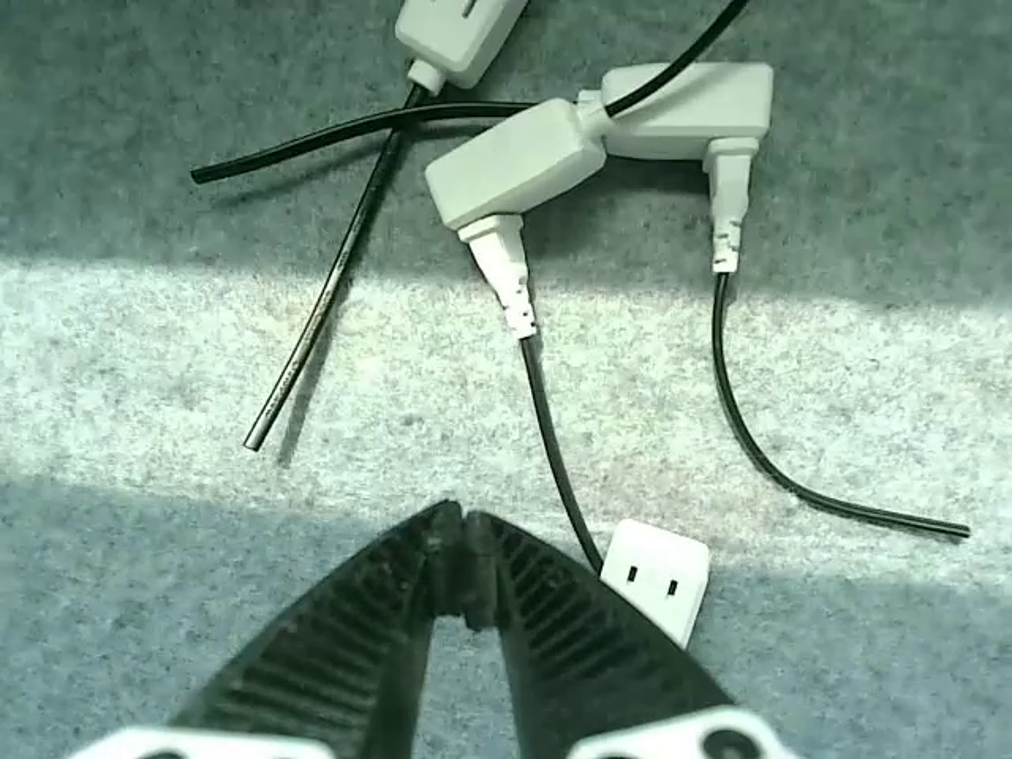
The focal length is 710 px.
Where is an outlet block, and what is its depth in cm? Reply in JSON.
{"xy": [657, 577], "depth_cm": 22.8}
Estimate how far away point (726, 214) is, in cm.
21.3
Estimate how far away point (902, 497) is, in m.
0.23
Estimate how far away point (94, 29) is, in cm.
25.5
